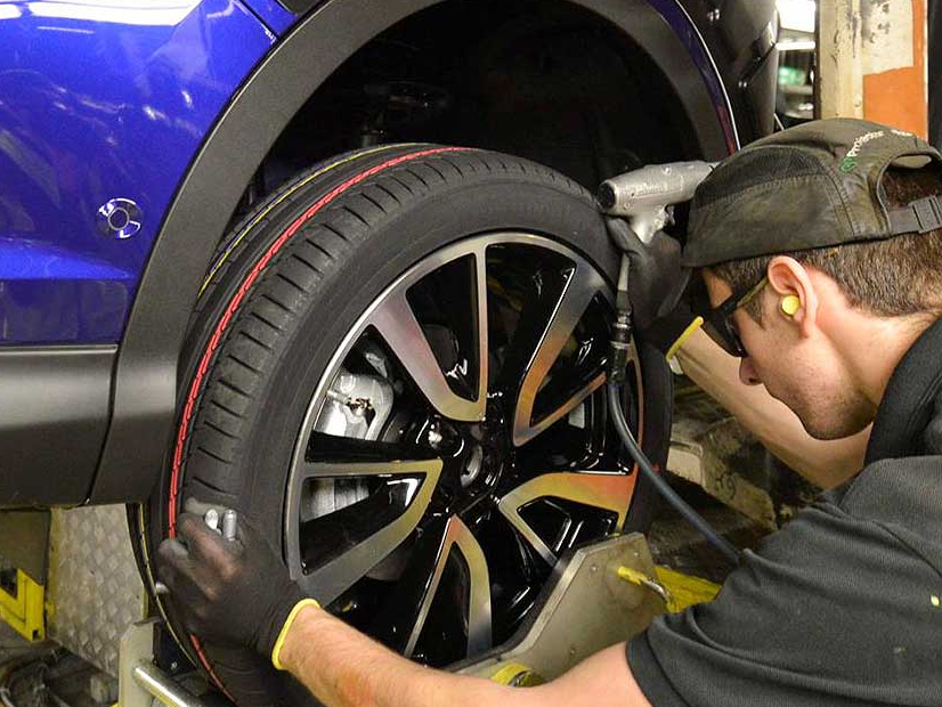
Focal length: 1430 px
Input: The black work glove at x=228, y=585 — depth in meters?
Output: 1.47 m.
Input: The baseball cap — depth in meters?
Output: 1.46 m.
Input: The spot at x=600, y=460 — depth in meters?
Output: 1.90 m.
